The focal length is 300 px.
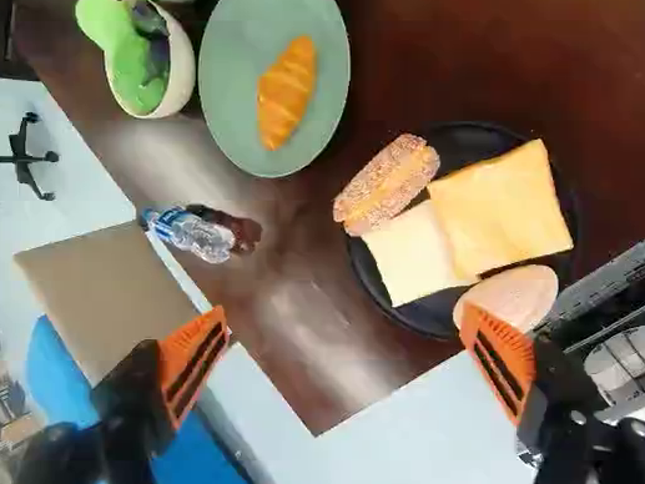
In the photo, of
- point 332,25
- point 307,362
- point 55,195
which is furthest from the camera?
point 55,195

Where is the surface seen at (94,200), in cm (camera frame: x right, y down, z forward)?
(-150.7, -27.3, 211.7)

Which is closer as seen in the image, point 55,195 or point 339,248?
point 339,248

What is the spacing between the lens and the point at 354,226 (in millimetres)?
351

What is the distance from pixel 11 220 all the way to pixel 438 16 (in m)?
3.94

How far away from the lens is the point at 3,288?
3499 mm

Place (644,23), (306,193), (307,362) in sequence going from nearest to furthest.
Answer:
1. (644,23)
2. (306,193)
3. (307,362)

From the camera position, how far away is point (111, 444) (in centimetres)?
10.2

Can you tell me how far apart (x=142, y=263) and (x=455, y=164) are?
867mm

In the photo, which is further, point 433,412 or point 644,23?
point 433,412

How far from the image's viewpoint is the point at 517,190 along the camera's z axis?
0.28 meters

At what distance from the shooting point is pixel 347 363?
1.533 feet

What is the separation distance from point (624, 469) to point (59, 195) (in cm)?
306.6

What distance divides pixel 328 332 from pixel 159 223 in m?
0.34

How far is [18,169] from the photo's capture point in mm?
2380

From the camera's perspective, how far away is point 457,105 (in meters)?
0.33

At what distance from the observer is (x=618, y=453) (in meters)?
0.09

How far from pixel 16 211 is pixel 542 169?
3.86m

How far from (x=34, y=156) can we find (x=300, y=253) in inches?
109.38

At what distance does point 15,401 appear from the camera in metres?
4.31

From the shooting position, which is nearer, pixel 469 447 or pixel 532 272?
pixel 532 272

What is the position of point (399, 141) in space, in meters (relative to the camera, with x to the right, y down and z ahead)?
(0.082, -0.104, 0.312)

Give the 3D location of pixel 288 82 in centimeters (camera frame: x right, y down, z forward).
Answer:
(-4.0, -19.4, 38.0)
